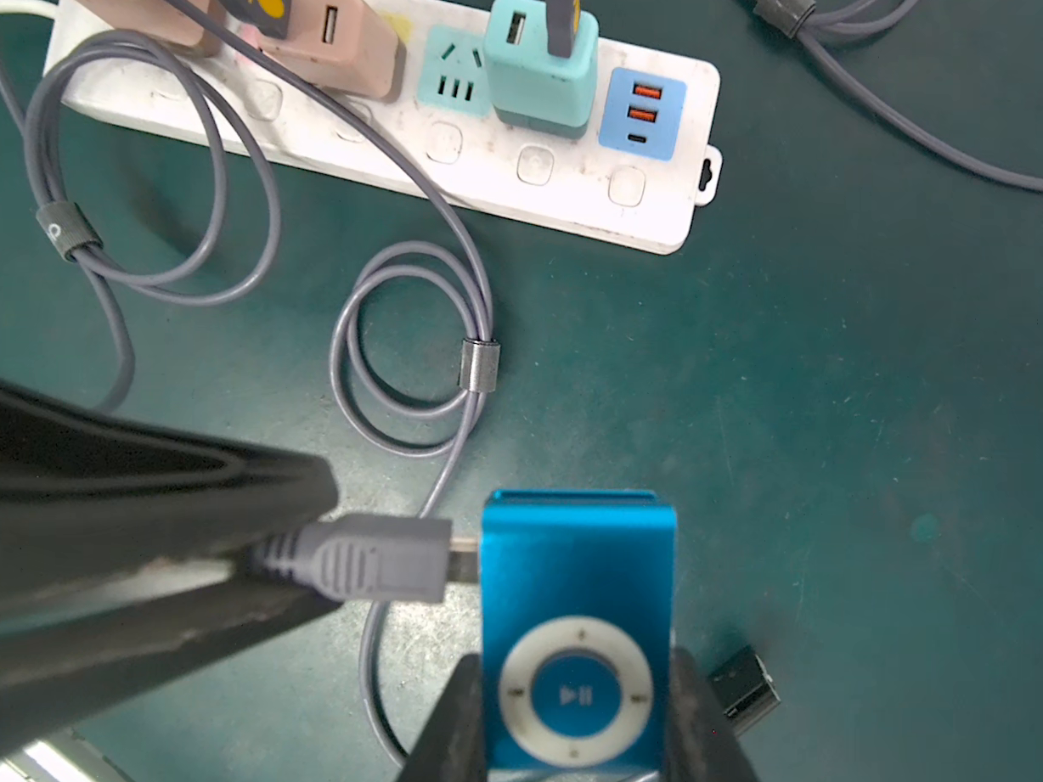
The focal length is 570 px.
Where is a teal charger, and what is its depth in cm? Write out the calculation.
Pixel: (542, 90)
Opposite edges: (484, 53), (596, 78)
Span in the image = √((596 − 484)² + (78 − 53)²) = 115 px
True span ≈ 4.2 cm
Distance = focal length × true span / span in the image = 570 × 4.2 / 115 = 20.8 cm
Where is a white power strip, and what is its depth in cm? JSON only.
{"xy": [571, 186], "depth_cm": 25.8}
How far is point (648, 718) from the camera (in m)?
0.084
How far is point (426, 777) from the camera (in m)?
0.068
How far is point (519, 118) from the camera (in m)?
0.246
